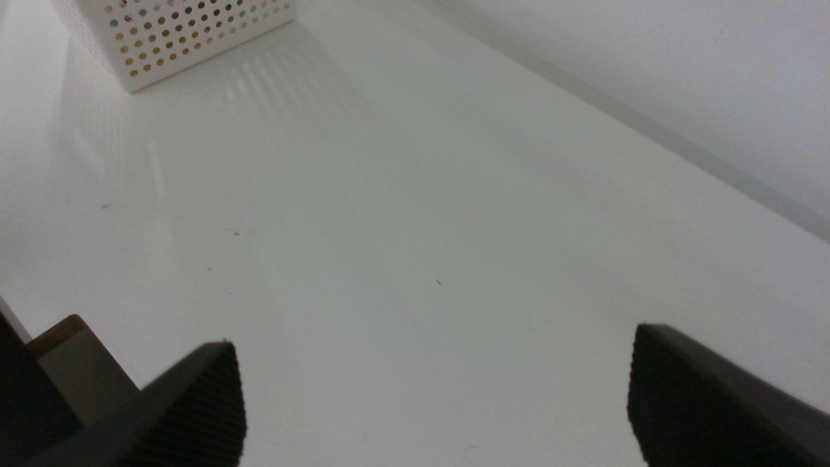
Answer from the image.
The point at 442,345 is 0 mm above the tabletop.
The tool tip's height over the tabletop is 334 mm.
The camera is 449 mm above the tabletop.
